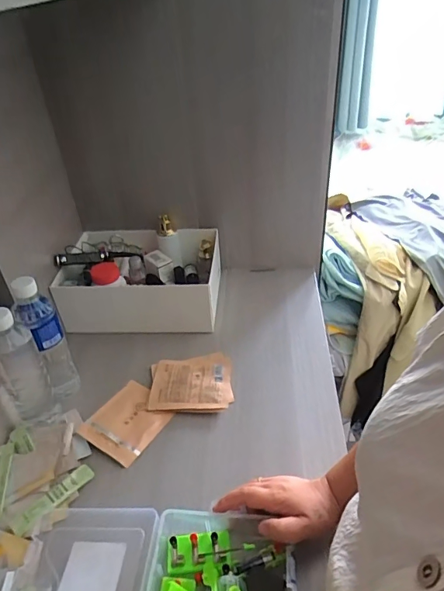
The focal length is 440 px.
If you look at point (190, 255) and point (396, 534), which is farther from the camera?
point (190, 255)

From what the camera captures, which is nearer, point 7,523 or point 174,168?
point 7,523

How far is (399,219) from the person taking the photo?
1225 mm

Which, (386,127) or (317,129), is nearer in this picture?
(317,129)

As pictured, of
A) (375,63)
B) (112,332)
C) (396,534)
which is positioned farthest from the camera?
(375,63)

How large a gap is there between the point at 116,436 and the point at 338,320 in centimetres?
67.3

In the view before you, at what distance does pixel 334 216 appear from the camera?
4.148 feet

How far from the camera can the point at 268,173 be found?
984 millimetres

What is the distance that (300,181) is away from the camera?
3.256 feet

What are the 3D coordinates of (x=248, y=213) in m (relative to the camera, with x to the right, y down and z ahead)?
(0.059, -0.182, 0.968)

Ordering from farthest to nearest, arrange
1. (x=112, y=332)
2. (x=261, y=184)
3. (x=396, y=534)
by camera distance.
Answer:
(x=261, y=184), (x=112, y=332), (x=396, y=534)

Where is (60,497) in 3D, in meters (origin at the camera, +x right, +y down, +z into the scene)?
(-0.212, 0.265, 0.573)

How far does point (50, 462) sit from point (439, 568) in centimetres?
52.2

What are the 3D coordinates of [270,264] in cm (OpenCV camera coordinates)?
(10.9, -6.9, 98.0)

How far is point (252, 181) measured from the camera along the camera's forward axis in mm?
968

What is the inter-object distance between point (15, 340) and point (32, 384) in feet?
0.32

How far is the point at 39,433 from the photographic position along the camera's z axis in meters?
0.64

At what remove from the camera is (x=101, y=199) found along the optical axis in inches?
34.01

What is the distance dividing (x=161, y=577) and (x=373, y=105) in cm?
222.3

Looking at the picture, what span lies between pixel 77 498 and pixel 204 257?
51.3 cm

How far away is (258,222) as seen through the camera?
3.192 ft

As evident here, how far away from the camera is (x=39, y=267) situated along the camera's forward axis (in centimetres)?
80.4

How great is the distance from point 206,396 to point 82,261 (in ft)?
1.17
